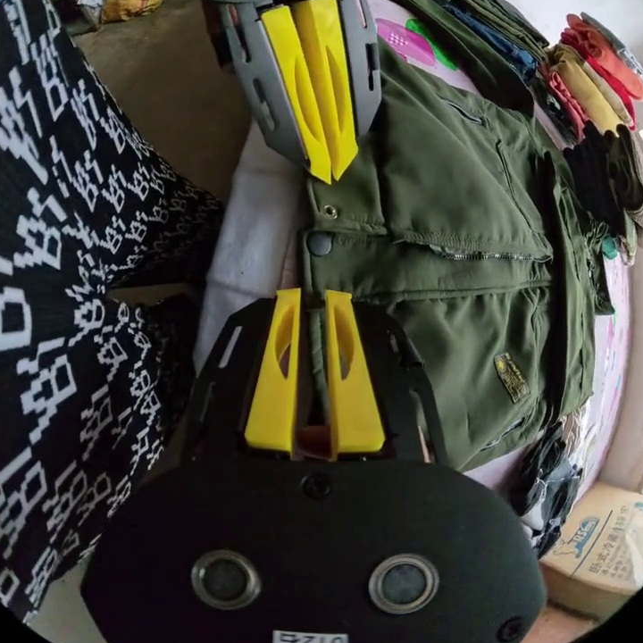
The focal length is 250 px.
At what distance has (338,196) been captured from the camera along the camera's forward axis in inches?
7.88

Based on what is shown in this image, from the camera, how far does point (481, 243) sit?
244 millimetres

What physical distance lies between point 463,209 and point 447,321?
123mm

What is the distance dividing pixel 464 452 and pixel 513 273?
24.6 cm

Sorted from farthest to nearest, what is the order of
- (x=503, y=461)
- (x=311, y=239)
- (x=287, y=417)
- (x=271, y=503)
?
(x=503, y=461), (x=311, y=239), (x=287, y=417), (x=271, y=503)

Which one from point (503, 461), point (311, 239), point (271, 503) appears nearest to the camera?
point (271, 503)

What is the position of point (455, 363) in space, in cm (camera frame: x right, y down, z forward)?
(14.3, 4.8, 24.6)

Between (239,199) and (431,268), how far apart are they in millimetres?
206

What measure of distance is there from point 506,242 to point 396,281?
183 millimetres

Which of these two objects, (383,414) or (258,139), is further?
(258,139)

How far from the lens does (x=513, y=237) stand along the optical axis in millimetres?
271

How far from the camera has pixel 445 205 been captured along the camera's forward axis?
223mm

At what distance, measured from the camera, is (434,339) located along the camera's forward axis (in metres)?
0.237

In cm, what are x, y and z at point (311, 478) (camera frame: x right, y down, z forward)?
(-0.2, 3.5, 5.1)

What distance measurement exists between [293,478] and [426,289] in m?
0.232

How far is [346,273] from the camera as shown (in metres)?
0.222

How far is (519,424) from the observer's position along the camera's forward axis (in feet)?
1.092

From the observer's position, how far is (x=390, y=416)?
0.221 ft

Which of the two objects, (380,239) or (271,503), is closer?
(271,503)

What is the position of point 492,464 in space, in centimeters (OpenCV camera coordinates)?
(33.9, 29.4, 39.1)

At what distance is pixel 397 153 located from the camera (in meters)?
0.202

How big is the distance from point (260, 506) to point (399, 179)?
10.05 inches
